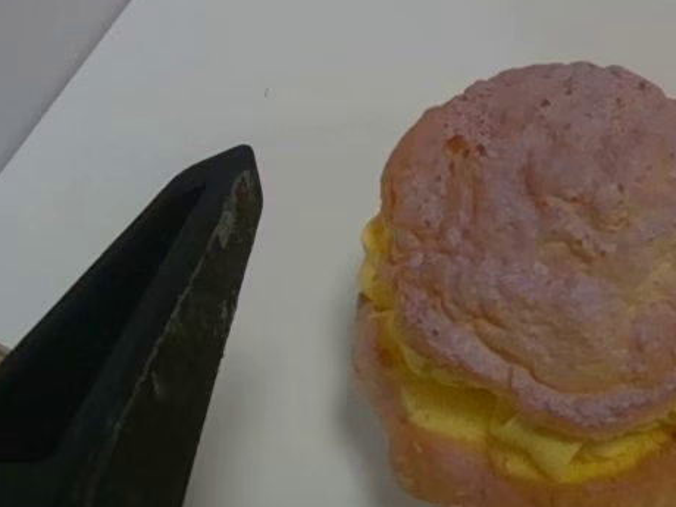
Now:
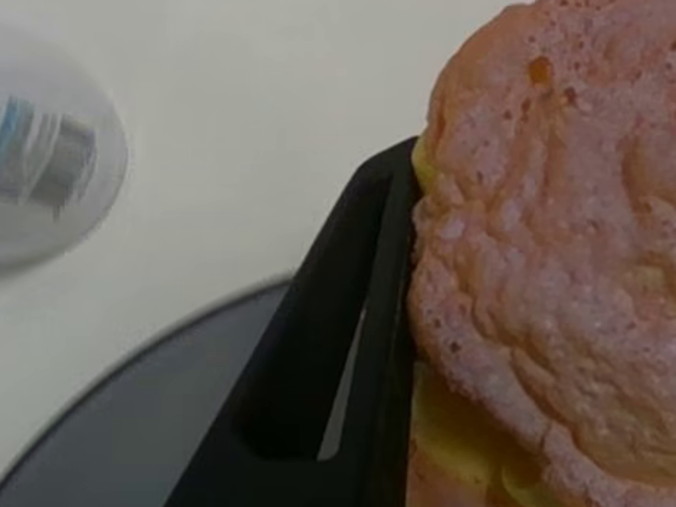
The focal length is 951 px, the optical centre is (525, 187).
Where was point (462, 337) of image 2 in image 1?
moved
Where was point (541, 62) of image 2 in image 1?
moved
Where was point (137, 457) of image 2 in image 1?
out of view
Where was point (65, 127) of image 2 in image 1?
out of view
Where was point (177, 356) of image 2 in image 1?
out of view
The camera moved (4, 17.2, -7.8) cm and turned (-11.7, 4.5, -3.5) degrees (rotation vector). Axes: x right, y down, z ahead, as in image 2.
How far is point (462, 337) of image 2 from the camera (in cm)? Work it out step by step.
In image 1: it moved, so can't triangulate
Depth: about 9.0 cm
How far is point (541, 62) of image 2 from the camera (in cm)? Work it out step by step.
In image 1: it moved, so can't triangulate
Depth: about 9.8 cm
